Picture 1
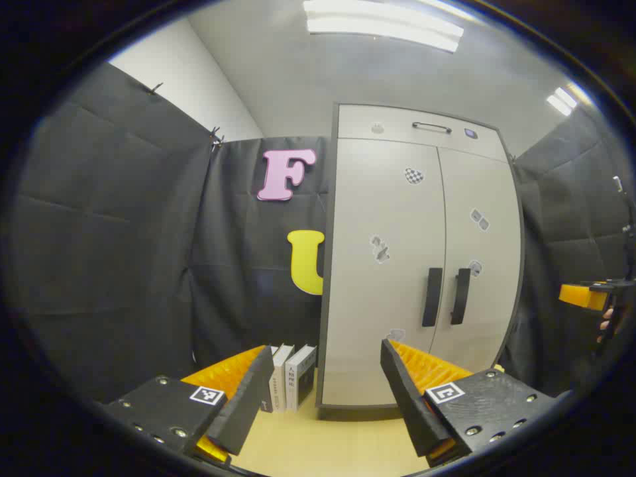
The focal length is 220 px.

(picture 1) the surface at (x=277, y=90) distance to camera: 1790 mm
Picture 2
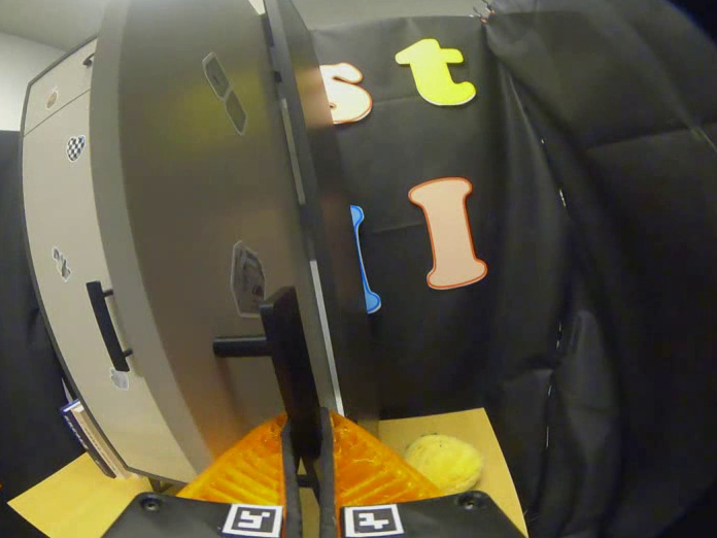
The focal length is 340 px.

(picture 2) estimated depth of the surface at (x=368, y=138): 792 mm
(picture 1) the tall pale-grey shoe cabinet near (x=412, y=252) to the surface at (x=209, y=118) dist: 1861 mm
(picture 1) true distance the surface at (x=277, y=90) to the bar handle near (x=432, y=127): 2139 mm
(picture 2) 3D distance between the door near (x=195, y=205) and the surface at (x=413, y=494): 140 mm
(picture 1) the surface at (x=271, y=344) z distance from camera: 963 mm
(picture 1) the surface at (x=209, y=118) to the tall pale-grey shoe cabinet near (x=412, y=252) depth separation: 859 mm
